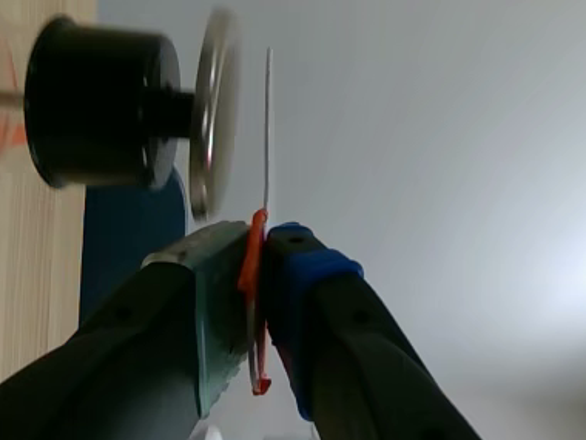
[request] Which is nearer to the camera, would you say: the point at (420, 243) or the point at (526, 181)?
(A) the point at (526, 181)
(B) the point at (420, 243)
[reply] (A)
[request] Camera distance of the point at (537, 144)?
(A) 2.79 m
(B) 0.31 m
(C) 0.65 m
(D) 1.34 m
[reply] (D)
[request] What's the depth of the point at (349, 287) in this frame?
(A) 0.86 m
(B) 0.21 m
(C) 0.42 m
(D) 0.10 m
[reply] (D)
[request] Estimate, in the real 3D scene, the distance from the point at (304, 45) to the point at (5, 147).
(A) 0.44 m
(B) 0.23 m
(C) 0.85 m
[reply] (C)
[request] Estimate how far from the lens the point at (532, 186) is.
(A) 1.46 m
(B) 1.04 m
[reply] (A)
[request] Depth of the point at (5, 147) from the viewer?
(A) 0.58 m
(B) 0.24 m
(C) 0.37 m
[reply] (C)
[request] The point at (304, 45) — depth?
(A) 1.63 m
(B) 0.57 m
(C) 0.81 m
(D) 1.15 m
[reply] (D)
